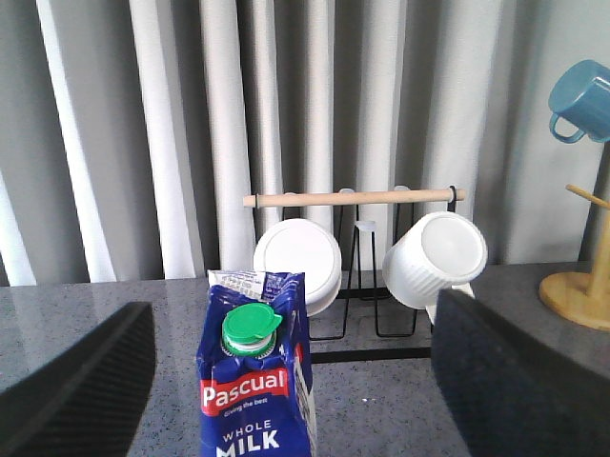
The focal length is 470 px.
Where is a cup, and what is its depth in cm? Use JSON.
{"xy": [579, 99], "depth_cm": 51.6}
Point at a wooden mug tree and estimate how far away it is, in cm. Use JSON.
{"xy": [579, 295], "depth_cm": 62.4}
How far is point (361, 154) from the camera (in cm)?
65.5
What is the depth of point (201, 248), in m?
0.699
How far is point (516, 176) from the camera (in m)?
0.689
